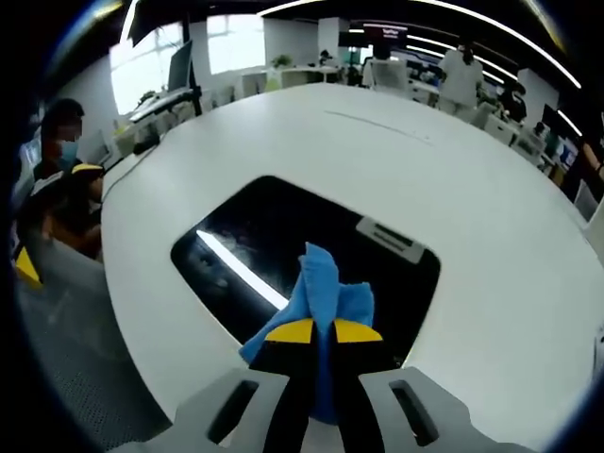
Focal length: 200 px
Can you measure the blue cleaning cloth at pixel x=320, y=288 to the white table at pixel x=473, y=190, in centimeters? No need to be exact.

31 cm

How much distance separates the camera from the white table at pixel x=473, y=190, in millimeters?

251 mm

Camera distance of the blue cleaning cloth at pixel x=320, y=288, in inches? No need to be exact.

5 in

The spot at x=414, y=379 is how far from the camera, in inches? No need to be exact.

2 in

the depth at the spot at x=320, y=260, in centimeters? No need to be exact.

13 cm

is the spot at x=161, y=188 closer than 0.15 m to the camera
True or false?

false

